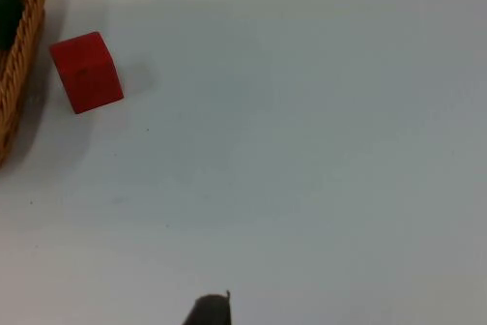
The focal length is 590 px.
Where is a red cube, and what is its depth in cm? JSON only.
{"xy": [88, 72], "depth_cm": 53.5}
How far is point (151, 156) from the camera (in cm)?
52.6
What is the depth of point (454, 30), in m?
0.622
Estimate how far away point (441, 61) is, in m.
0.591
